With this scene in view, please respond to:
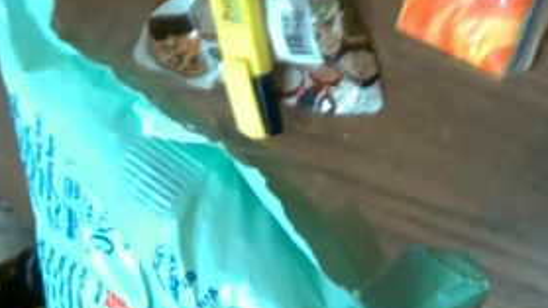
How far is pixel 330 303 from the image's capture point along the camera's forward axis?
0.253 feet

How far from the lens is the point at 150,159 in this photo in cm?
9.3

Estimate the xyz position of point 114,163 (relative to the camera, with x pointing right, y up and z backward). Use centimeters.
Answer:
(-2.4, -0.2, -9.5)

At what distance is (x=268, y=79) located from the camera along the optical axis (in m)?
0.323

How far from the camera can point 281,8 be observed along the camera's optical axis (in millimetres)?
305

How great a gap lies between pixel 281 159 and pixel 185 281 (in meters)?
0.285

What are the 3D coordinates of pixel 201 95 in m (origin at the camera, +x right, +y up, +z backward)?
(-0.046, 0.037, -0.409)

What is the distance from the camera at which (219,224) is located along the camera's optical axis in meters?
0.086

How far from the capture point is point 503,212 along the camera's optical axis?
27.5cm

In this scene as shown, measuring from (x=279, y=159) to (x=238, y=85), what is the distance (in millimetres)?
63

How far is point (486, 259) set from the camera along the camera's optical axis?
0.286m

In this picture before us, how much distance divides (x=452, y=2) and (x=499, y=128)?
2.37 inches

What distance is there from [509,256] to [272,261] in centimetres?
22.4

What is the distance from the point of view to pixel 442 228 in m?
0.299

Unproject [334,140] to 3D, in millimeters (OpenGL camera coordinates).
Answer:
(32, 7, -336)

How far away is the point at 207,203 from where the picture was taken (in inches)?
3.47
